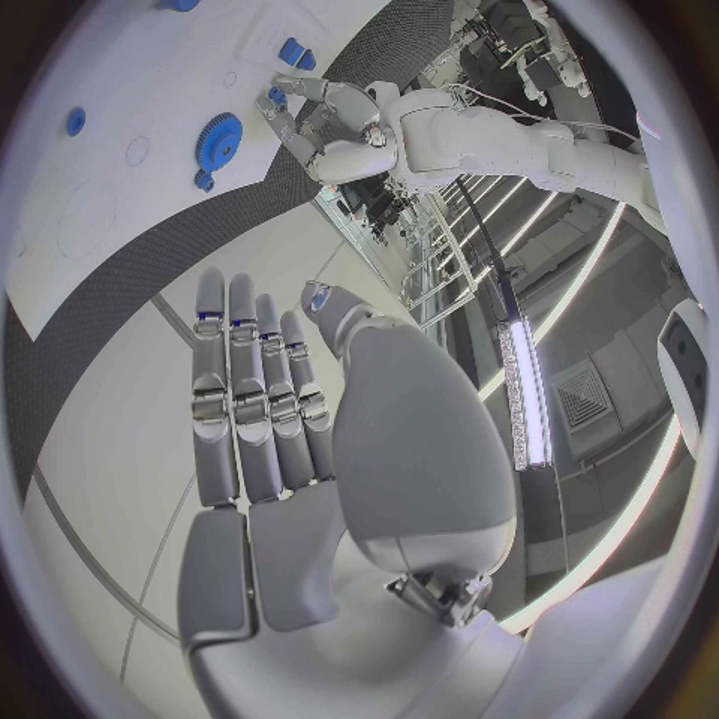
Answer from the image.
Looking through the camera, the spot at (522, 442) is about 0.439 m away.
